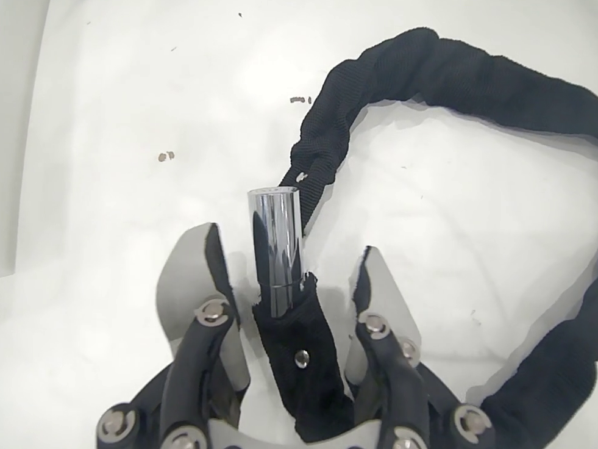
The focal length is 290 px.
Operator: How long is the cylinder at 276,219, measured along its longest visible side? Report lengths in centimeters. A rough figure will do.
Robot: 5
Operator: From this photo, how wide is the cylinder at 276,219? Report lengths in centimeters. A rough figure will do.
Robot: 2
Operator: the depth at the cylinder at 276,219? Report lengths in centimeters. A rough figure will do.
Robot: 11
